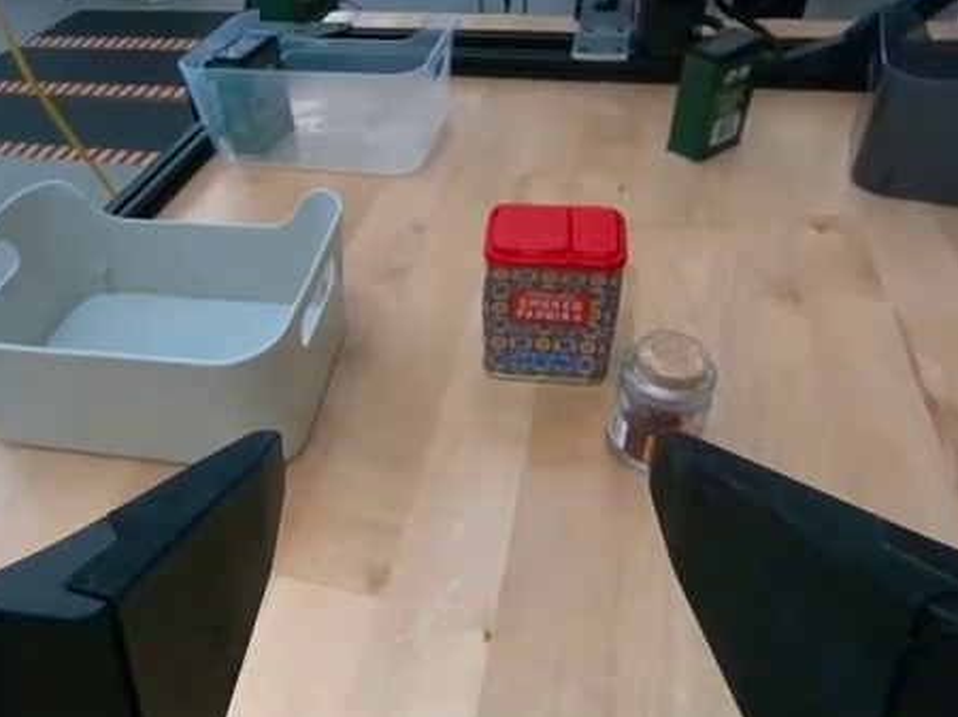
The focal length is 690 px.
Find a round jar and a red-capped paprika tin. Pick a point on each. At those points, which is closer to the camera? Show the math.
Round jar: at (667, 375), depth ≈ 28.4 cm
Red-capped paprika tin: at (554, 245), depth ≈ 31.7 cm
Compare the depths: 28.4 < 31.7
Answer: round jar
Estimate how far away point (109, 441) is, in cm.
33.2
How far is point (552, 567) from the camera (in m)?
0.286
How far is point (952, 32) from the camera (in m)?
0.633
